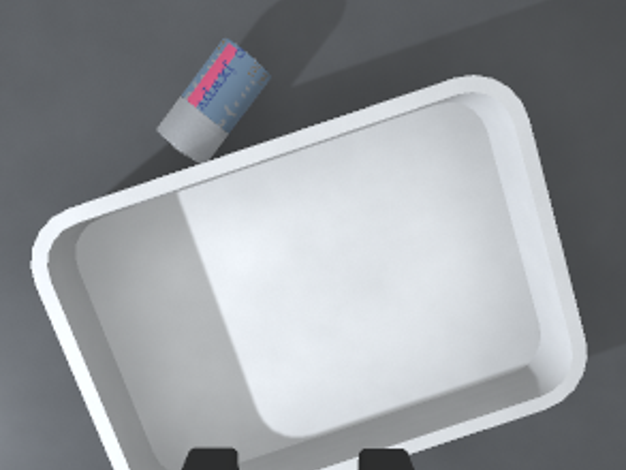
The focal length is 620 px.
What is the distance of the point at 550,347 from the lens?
0.297m

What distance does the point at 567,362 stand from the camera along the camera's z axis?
10.94 inches

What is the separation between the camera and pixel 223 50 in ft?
0.892

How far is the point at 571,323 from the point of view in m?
0.273

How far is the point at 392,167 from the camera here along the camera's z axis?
29.9cm

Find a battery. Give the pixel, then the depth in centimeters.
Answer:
[214, 101], 27.0 centimeters

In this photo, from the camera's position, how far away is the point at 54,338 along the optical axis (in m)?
0.302

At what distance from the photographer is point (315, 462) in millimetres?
282

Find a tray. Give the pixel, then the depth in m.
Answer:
(319, 295), 0.303 m
